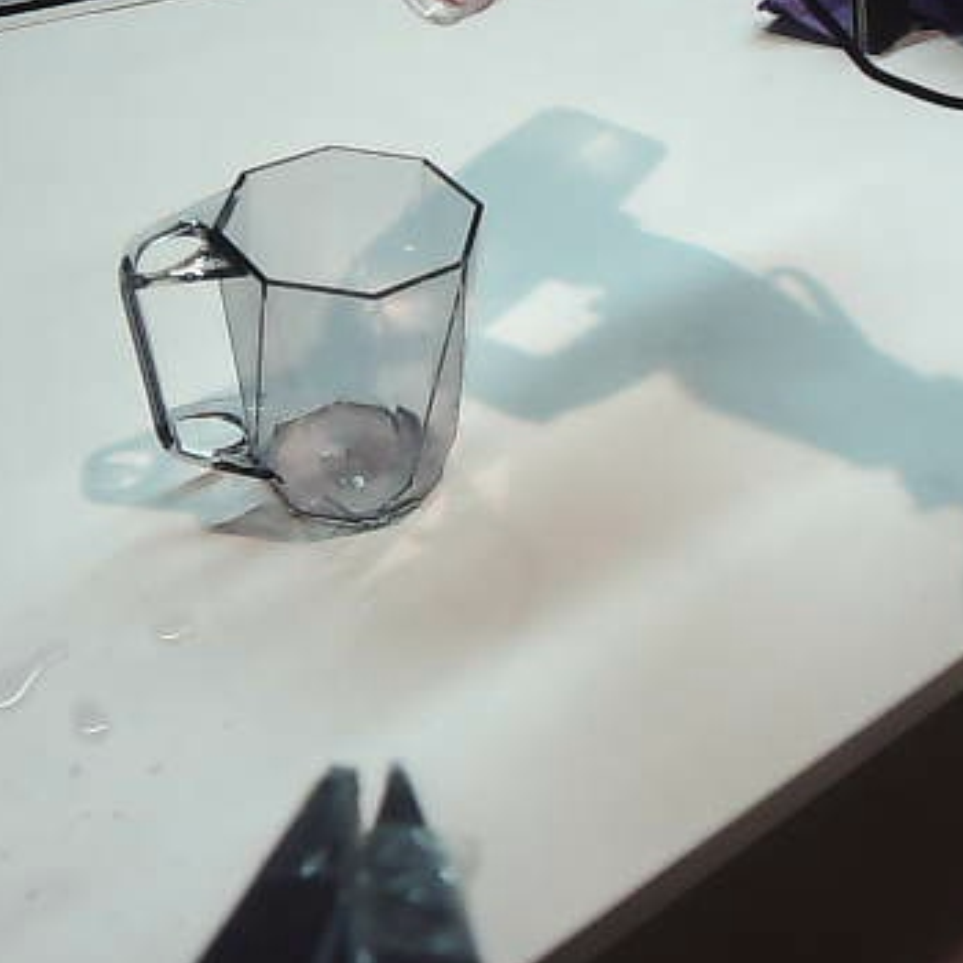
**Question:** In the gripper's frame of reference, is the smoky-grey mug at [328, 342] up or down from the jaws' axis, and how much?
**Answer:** down 98 millimetres

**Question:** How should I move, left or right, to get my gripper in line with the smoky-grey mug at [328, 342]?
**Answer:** left

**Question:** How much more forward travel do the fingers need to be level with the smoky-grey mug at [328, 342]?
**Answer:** about 242 millimetres

